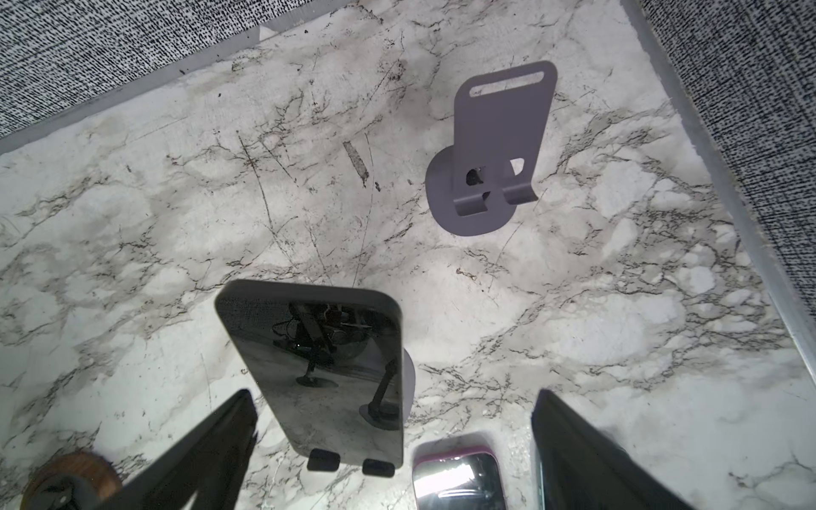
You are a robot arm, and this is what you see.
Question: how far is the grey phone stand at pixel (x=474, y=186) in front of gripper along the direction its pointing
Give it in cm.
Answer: 14.1 centimeters

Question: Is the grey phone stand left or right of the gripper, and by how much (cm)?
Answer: 5.3 centimeters right

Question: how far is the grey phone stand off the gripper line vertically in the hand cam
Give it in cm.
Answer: 3.3 centimeters up

